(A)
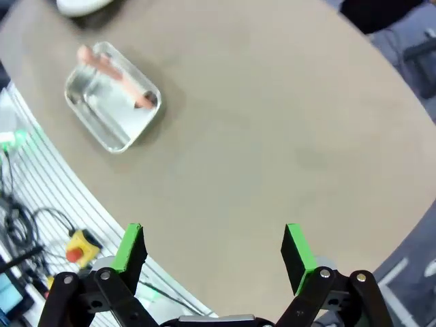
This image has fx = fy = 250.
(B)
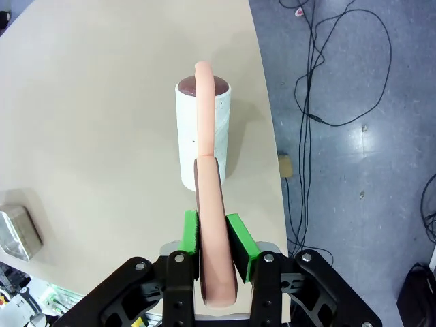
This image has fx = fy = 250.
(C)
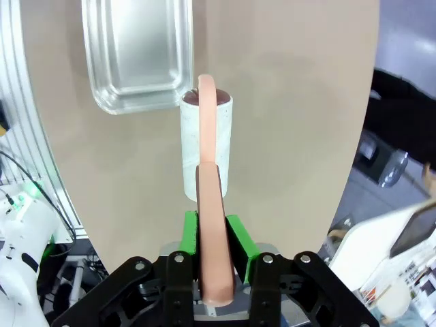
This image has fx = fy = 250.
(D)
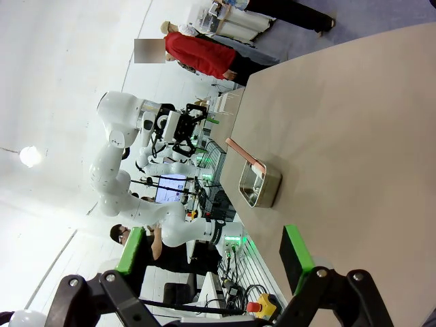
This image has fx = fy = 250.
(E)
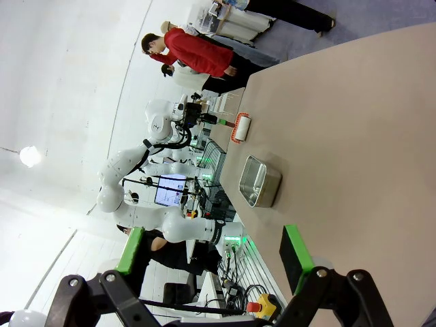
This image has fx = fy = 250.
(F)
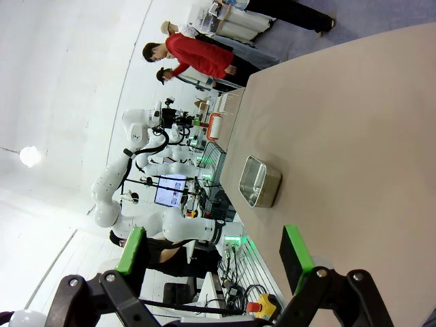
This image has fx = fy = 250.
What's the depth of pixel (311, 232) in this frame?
Looks like 18.8 in.

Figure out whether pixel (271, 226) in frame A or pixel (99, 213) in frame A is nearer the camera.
Pixel (271, 226) in frame A, by the look of it.

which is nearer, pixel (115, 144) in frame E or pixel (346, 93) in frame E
Pixel (346, 93) in frame E is closest.

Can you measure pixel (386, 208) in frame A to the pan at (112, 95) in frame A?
Roughly 22.4 in in a straight line.

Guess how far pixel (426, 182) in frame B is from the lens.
Depth: 37.4 in.

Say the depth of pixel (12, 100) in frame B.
Depth: 13.3 in.

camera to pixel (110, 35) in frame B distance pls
The camera is 10.1 in from pixel (110, 35) in frame B.

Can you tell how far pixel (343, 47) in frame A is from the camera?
I'd say 14.8 in.

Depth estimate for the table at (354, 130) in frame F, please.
I'd say 16.5 in.

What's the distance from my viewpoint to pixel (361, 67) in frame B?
34.5 in, roughly.

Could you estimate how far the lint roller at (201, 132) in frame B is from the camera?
I'd estimate 6.8 in.

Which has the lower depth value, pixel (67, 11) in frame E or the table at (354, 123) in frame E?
The nearer one is the table at (354, 123) in frame E.

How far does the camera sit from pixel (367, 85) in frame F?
The depth is 15.7 in.

